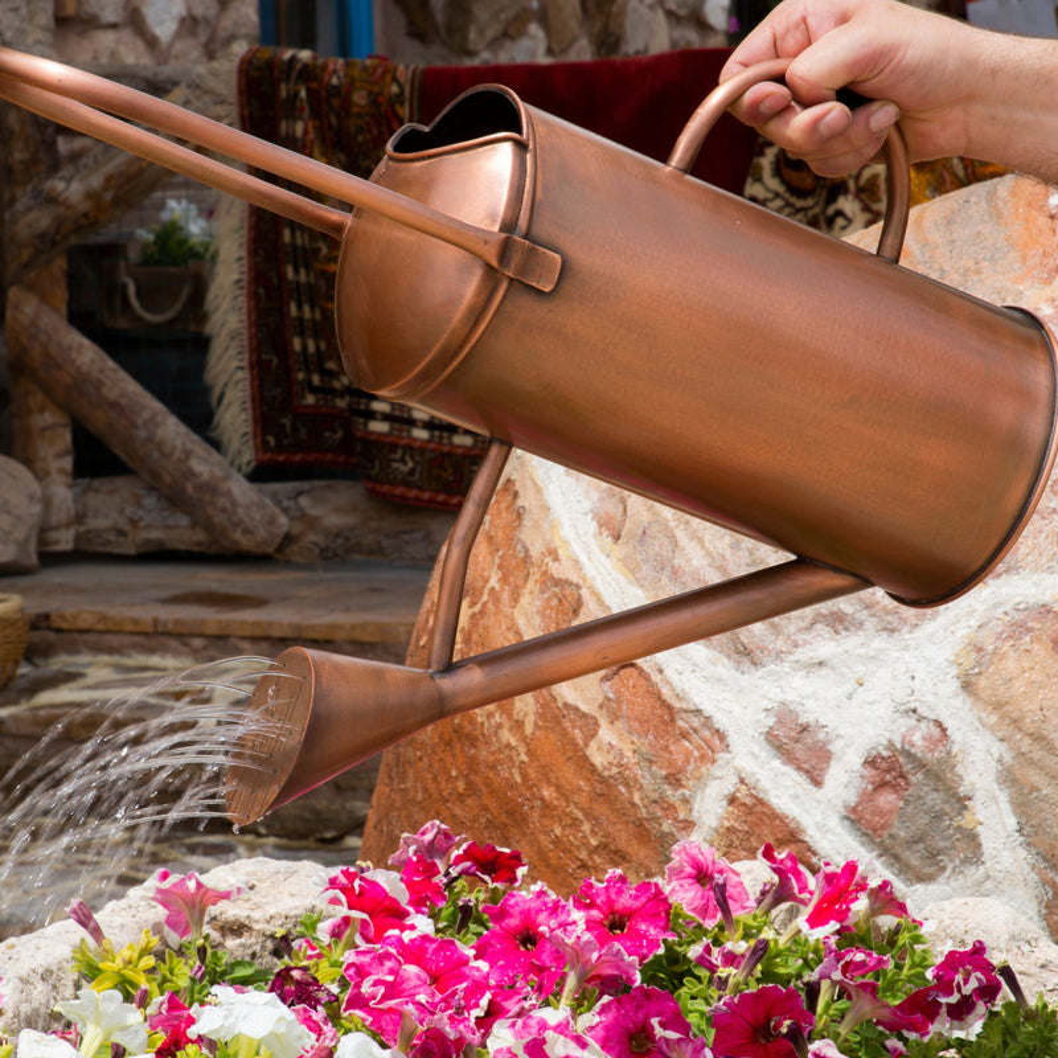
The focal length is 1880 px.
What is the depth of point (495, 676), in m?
0.932
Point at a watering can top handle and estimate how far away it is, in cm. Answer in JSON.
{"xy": [769, 74], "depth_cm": 96.3}
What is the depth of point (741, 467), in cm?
94.0
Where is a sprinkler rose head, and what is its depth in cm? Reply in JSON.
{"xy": [320, 724], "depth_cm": 89.8}
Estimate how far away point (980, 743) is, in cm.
126.2
